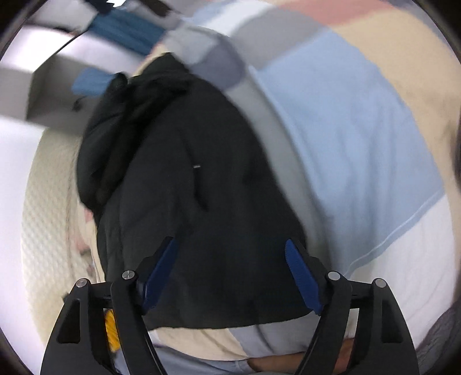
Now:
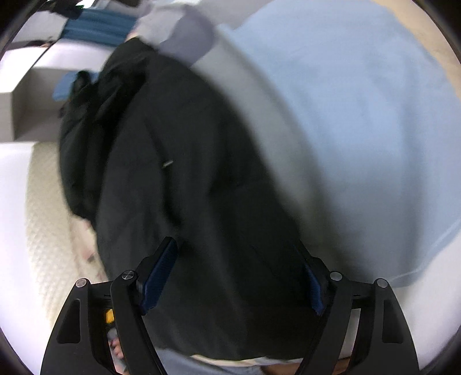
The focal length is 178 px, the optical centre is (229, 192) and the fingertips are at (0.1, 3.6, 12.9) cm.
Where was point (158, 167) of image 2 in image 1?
[188, 167]
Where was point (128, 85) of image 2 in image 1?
[164, 96]
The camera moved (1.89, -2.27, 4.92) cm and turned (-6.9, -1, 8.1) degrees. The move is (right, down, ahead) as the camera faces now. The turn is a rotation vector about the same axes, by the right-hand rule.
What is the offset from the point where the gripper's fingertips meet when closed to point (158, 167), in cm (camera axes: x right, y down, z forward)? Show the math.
In image 1: (188, 167)
Lens distortion: too large to triangulate
Depth by eye ≈ 15.1 cm
Right of the camera ≈ -6.4 cm
Down from the camera ≈ -2.3 cm
From the fingertips = (right, down, depth) − fingertips = (-6.4, -2.3, 15.1) − (0.1, 3.6, 12.9) = (-6.5, -5.9, 2.2) cm
If I closed now, would that point be between the fingertips? no
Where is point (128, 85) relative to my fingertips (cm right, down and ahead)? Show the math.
In image 1: (164, 96)
Lens distortion: too large to triangulate
Depth by eye ≈ 20.1 cm
Right of the camera ≈ -15.4 cm
Down from the camera ≈ -16.3 cm
From the fingertips = (right, down, depth) − fingertips = (-15.4, -16.3, 20.1) − (0.1, 3.6, 12.9) = (-15.5, -19.9, 7.2) cm
If I closed now, would that point be between the fingertips? no
